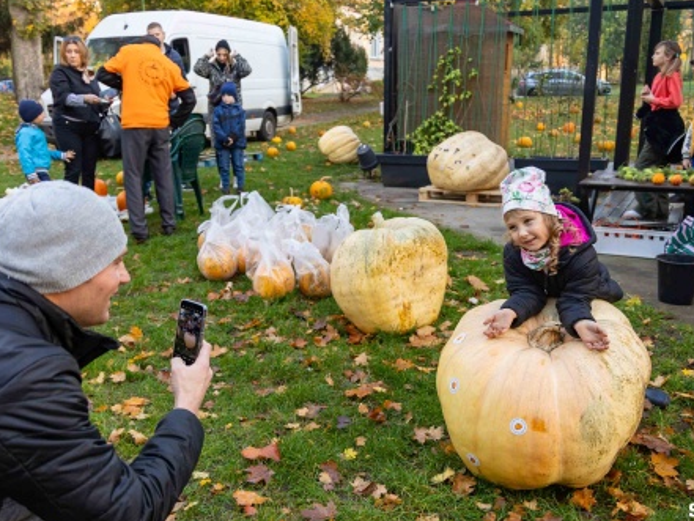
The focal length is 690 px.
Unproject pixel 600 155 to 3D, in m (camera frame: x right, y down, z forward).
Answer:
(4.16, -1.73, 11.42)

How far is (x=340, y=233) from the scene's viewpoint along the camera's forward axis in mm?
5863

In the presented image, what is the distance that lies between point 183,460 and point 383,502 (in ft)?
4.82

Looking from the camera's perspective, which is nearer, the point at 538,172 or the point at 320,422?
the point at 538,172

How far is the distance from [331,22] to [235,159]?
54.5 feet

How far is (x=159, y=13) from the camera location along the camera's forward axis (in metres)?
15.1

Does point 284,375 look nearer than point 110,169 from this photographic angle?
Yes

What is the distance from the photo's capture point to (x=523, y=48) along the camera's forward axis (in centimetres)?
1102

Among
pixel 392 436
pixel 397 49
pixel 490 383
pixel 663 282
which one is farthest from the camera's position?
pixel 397 49

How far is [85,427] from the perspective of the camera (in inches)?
66.0

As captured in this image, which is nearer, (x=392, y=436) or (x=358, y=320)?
(x=392, y=436)

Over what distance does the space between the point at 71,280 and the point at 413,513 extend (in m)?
1.99

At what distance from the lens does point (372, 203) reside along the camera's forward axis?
9288 mm

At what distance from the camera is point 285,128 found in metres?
19.5

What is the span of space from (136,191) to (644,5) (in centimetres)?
611

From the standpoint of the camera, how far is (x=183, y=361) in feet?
7.40

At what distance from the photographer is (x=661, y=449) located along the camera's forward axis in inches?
135

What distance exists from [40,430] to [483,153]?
26.9 ft

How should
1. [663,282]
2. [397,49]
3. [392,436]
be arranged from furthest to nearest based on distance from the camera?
[397,49]
[663,282]
[392,436]

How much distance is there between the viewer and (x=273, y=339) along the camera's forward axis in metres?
4.94

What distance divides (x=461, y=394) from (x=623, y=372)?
2.31 ft

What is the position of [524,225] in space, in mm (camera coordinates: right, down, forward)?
(814, -159, 3179)

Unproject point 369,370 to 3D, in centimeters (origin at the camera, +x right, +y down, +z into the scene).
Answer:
(14, 71, 445)
